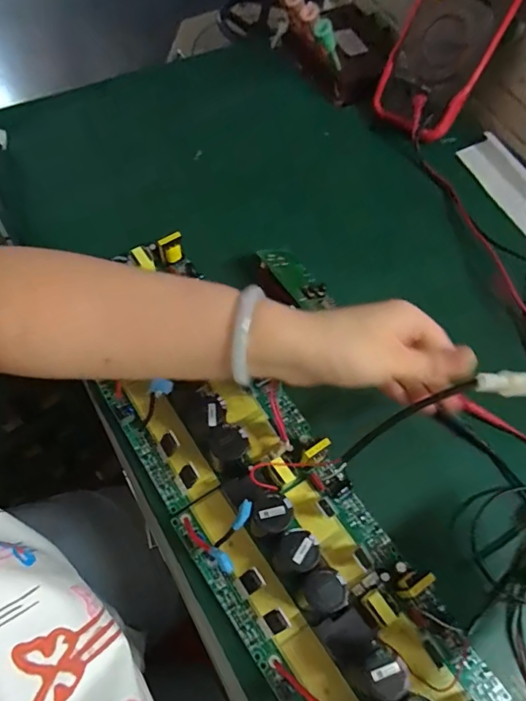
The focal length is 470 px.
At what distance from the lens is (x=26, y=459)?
799 millimetres

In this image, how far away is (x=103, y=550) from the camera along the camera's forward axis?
0.509 metres

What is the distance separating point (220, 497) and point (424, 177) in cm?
44.4

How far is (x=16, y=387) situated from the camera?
0.683m

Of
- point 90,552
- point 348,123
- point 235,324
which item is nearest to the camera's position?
point 235,324

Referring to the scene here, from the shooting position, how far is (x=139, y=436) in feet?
1.282

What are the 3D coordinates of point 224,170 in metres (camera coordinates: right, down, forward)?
(-0.047, -0.205, 0.573)

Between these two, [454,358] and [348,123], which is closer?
[454,358]

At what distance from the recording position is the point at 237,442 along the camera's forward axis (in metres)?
0.345

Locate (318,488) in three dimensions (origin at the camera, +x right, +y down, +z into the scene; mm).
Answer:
(45, 117, 382)

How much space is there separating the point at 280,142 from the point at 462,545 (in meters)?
0.489

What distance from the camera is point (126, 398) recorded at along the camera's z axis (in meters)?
0.402

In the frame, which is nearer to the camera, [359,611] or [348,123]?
[359,611]

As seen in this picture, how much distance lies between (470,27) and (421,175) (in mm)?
142

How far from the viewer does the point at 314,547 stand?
313mm

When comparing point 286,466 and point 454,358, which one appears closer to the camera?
point 454,358

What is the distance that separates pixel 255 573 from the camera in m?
0.324

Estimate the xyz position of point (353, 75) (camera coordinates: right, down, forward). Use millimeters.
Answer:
(112, -340, 640)

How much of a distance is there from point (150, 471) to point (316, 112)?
496 millimetres

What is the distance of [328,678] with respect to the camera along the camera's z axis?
1.034 feet

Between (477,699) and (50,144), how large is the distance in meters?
0.653

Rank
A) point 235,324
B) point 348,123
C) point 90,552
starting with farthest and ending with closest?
point 348,123, point 90,552, point 235,324

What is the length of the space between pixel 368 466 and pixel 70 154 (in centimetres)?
46.0
